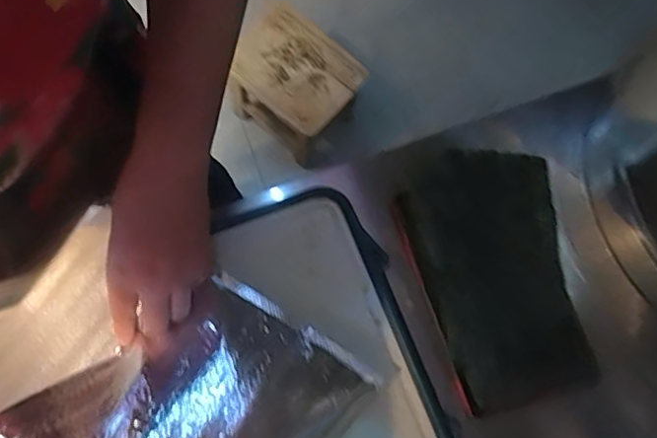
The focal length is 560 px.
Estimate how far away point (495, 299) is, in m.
0.462
